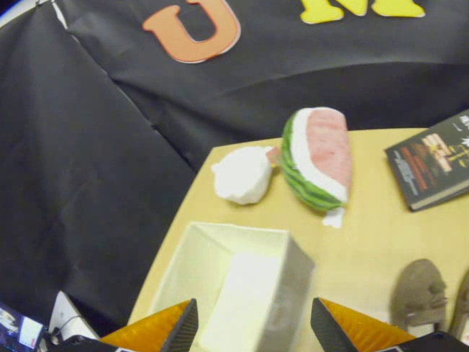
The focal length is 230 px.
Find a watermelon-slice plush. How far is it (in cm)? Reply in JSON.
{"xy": [316, 161], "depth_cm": 42.6}
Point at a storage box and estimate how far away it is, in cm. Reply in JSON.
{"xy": [239, 267], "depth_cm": 45.6}
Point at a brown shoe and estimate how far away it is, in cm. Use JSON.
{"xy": [418, 298], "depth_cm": 24.8}
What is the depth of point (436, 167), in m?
0.356
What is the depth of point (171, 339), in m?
0.085
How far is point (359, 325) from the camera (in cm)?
9.8
